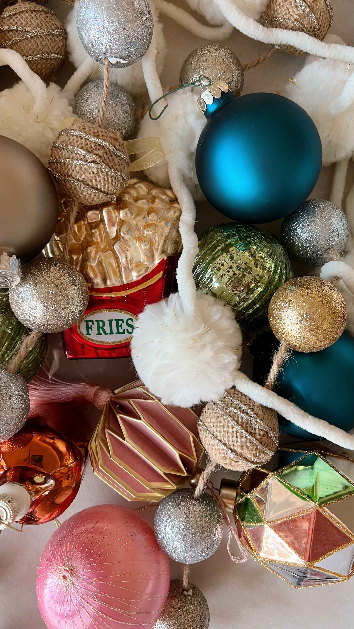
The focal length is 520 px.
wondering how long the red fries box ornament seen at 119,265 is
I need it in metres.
approx. 0.104 meters
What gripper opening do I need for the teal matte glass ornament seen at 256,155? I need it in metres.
approx. 0.067 meters
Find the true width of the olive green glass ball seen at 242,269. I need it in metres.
approx. 0.058 meters
